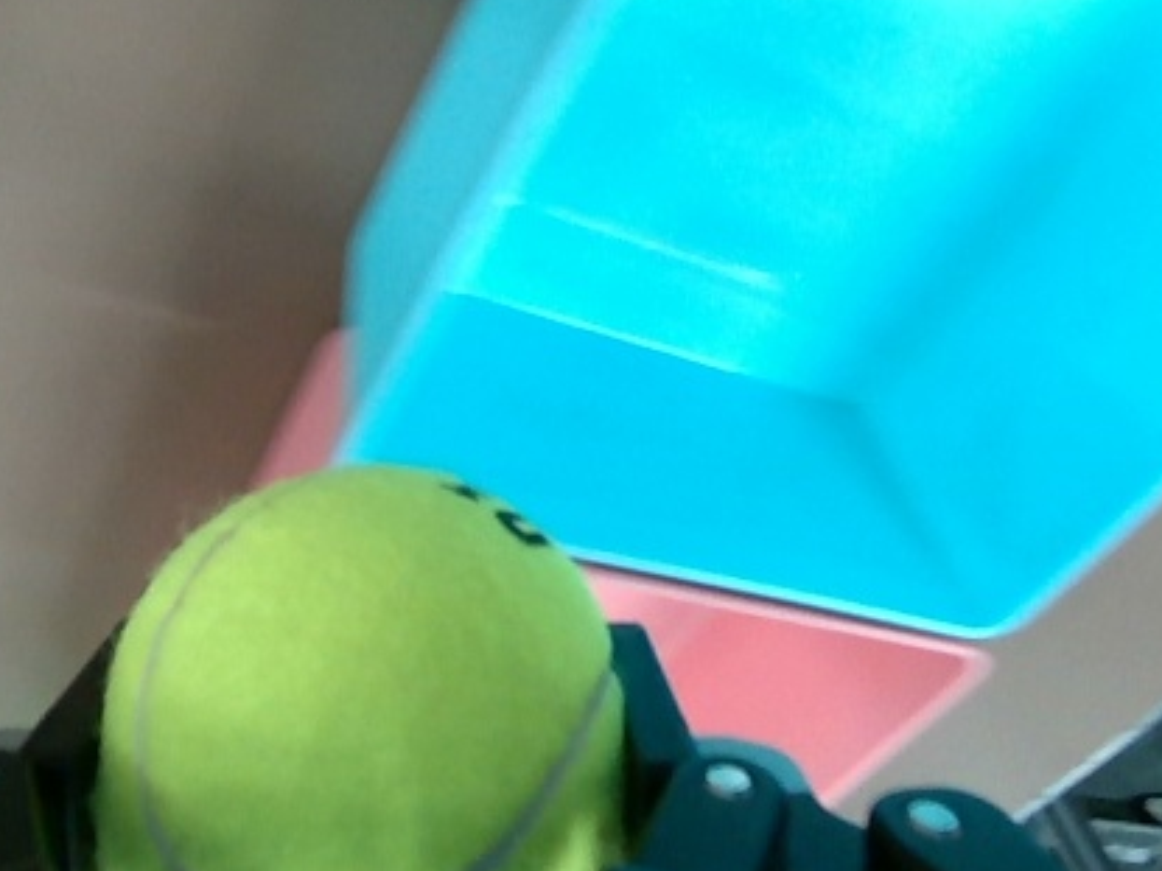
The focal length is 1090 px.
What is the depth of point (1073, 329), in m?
0.35
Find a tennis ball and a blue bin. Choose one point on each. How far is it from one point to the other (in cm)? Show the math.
Tennis ball: at (362, 732), depth ≈ 10.7 cm
Blue bin: at (861, 203), depth ≈ 37.1 cm
Gap in the image plane ≈ 16.3 cm
Depth gap = 37.1 - 10.7 = 26.4 cm
Total distance = sqrt(gap in the image plane^2 + depth gap^2) = sqrt(16.3^2 + 26.4^2) = 31.0 cm
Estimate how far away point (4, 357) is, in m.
0.36
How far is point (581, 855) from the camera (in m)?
0.11
